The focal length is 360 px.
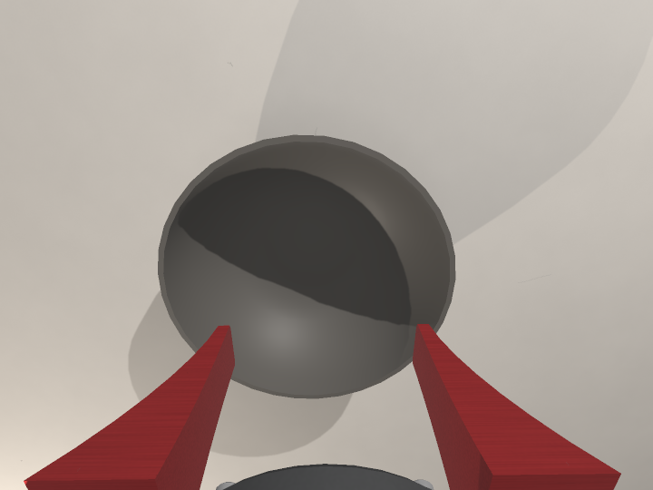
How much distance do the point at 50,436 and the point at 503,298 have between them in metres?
0.411

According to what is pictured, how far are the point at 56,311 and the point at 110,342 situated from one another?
45mm

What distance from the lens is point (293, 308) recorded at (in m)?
0.262

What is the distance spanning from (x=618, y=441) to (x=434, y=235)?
31.1cm

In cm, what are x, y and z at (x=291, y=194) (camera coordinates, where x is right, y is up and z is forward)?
(-2.3, 3.3, 23.4)

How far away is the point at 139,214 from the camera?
24.4cm

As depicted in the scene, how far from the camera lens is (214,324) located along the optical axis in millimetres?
231

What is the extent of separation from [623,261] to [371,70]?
227 millimetres

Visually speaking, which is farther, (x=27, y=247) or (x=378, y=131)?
(x=27, y=247)

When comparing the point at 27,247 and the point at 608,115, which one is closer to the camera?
the point at 608,115

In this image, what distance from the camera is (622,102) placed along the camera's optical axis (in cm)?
21.8

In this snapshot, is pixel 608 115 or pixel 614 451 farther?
pixel 614 451

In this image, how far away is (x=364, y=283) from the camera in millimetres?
257

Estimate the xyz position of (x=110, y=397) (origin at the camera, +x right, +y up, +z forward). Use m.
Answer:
(-0.186, -0.131, 0.308)

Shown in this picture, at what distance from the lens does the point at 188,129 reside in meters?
0.223

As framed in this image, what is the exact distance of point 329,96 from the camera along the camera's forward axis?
0.709ft

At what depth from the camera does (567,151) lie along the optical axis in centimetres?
22.9

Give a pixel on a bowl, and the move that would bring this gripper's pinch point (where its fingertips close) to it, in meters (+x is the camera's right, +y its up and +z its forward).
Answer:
(307, 264), offset (-0.012, 0.022, 0.125)
